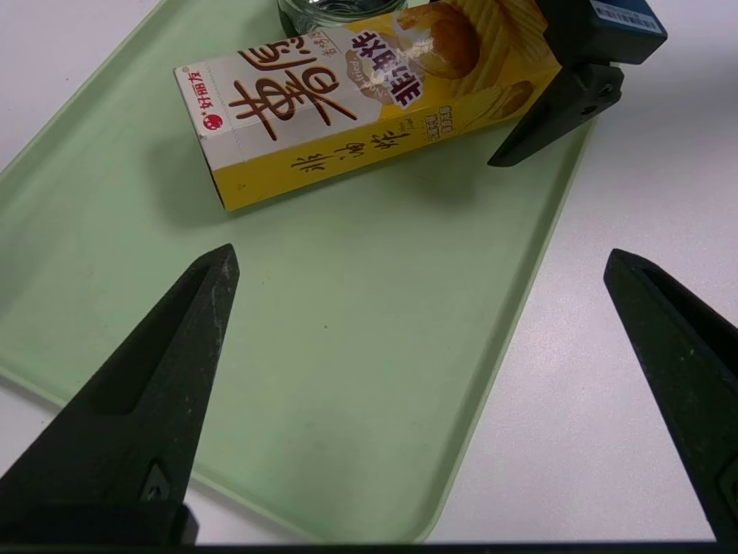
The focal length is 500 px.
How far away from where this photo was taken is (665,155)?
0.312 metres

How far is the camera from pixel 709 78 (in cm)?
33.9

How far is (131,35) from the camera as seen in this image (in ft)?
0.962

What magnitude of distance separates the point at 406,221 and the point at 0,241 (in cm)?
20.9

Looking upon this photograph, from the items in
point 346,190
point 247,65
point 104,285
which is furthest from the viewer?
point 346,190

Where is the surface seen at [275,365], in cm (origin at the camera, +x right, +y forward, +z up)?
(-4.5, 24.3, -4.3)

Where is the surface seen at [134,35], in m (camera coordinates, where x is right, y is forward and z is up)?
(-0.138, 0.293, 0.142)

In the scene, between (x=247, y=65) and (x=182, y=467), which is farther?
(x=247, y=65)

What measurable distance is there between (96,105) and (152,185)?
0.201 feet

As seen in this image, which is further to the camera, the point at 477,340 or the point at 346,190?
the point at 346,190

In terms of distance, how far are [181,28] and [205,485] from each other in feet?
0.870

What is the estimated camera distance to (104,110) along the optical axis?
0.931 ft

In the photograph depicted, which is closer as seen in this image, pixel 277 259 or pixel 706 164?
pixel 277 259

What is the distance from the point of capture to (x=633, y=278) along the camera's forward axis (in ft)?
0.344

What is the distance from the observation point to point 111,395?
0.249 feet

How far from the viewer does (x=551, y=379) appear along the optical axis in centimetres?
25.6

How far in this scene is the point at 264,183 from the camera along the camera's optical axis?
0.247m

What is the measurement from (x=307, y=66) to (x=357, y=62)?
0.077ft

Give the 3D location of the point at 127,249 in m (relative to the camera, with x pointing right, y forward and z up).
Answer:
(-0.124, 0.257, 0.014)

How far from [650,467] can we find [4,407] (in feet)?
1.024

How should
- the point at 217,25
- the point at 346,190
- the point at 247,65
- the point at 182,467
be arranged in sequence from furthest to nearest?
the point at 217,25, the point at 346,190, the point at 247,65, the point at 182,467

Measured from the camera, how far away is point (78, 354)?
23.8 centimetres

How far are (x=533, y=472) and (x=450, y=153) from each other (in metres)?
0.181
